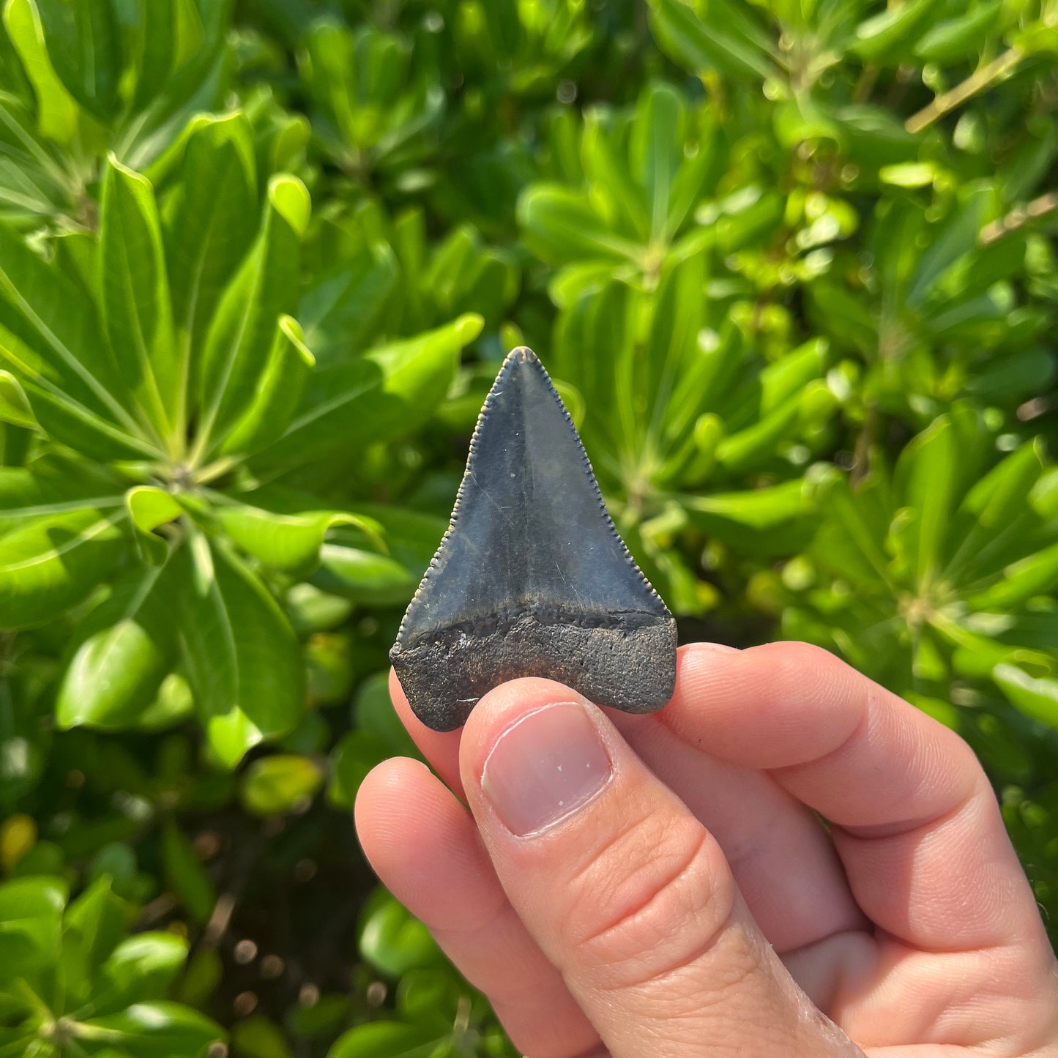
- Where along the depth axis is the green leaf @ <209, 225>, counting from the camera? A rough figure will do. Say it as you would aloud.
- Twenty-one centimetres
